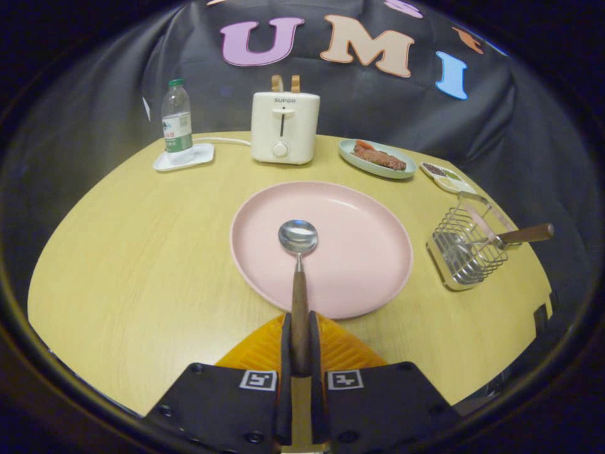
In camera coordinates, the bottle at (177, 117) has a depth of 29.6 cm.
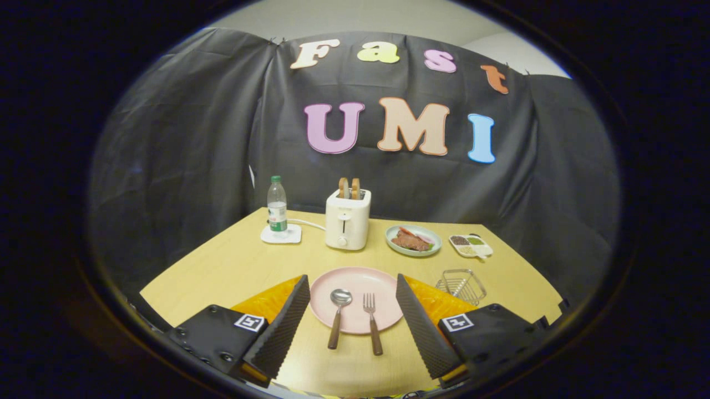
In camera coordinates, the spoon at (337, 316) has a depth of 26.9 cm.
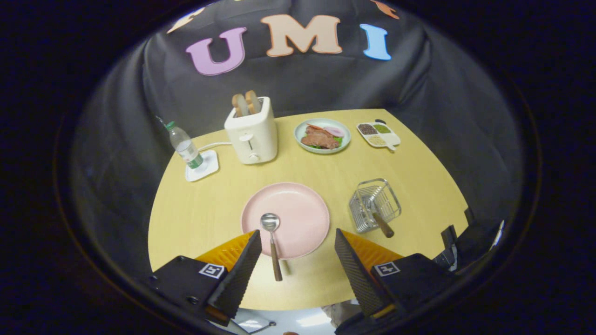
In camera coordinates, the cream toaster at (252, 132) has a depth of 36.5 cm.
